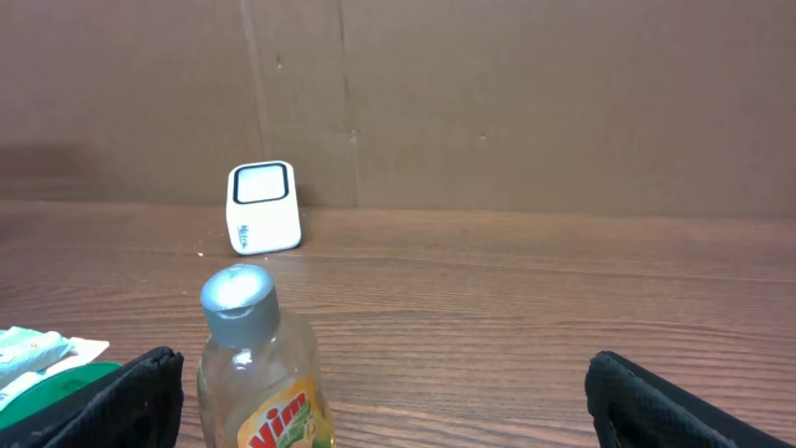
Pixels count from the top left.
Measure the sideways offset of the bottle located at 264,408 from the jaws. Use centimeters. Return JSON. Use signs: + is right.
Answer:
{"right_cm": -5.9}
How far away from the viewer does the bottle located at 264,408 sit, in centimeters? Return JSON.
Answer:
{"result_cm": 18.2}
